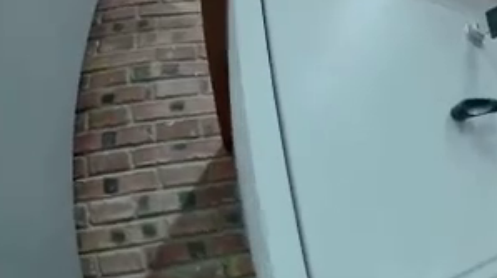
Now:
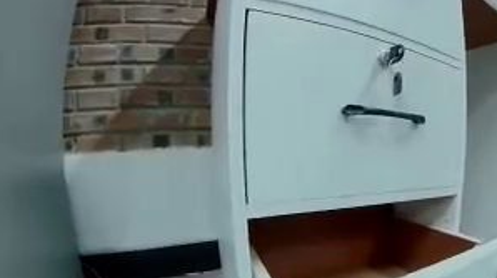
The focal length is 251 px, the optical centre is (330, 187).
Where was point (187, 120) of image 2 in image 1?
[227, 271]
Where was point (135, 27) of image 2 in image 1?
[147, 172]
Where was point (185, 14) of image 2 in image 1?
[200, 147]
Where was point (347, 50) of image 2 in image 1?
out of view
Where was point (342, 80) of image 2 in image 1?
out of view
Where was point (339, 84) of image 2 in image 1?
out of view
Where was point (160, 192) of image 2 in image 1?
out of view
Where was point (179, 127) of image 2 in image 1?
out of view
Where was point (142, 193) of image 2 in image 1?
out of view
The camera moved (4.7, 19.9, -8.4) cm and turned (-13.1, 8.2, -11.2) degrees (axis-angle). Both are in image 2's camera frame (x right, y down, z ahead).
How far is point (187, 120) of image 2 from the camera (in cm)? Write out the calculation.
Match in image 1: (227, 271)
Lens distortion: too large to triangulate
Depth ≈ 62.3 cm
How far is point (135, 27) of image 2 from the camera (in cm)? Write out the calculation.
Match in image 1: (147, 172)
Lens distortion: too large to triangulate
Depth ≈ 50.8 cm
